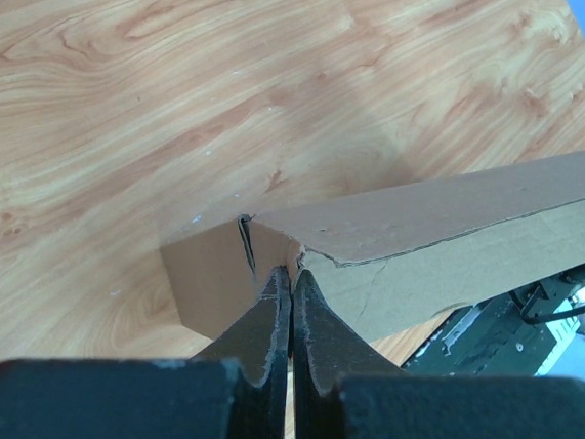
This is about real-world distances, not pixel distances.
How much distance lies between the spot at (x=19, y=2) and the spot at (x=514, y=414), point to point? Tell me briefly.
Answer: 384 mm
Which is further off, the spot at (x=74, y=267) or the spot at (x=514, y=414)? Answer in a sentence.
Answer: The spot at (x=74, y=267) lies farther out.
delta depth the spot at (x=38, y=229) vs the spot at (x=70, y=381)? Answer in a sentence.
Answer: The spot at (x=38, y=229) sits 263 mm further back.
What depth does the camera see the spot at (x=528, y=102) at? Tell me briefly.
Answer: Roughly 525 mm.
